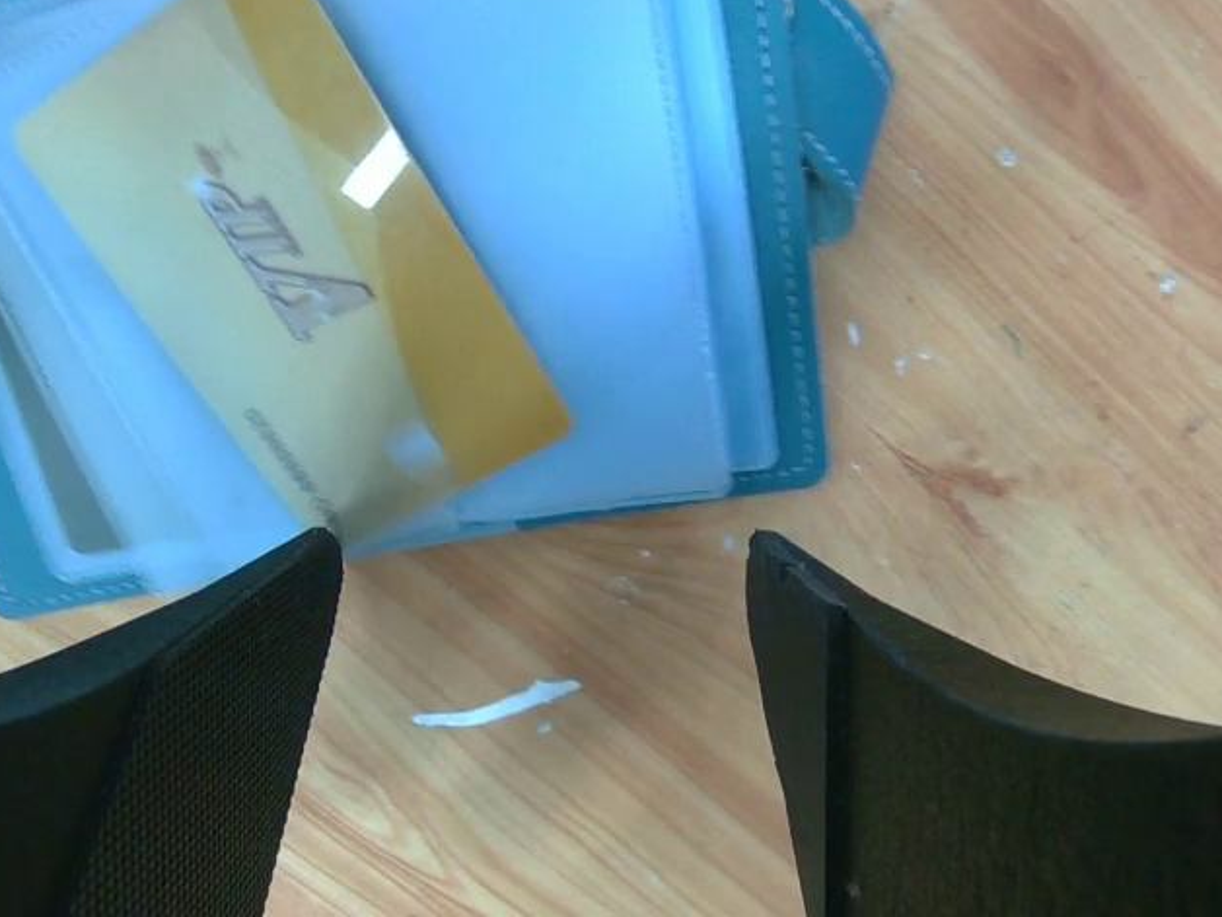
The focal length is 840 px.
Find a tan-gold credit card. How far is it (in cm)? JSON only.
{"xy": [215, 152], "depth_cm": 12.8}
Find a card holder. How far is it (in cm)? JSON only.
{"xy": [810, 84], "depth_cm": 13.2}
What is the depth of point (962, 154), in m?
0.148
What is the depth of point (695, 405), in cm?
14.0
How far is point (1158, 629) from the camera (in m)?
0.170
